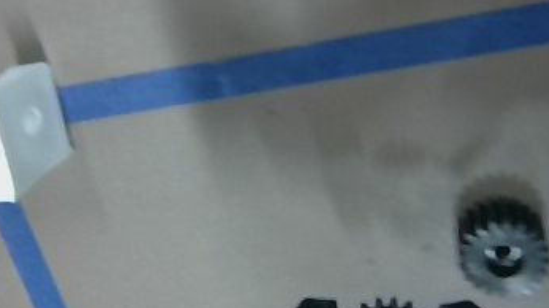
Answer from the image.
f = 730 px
What depth would a depth sensor at the camera report for the bearing gear @ (502, 238)? Report lengths in centimetres. Answer in JSON.
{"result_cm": 18}
Give me the width of the bearing gear @ (502, 238), please. Report lengths in centimetres. Answer in JSON.
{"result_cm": 2}
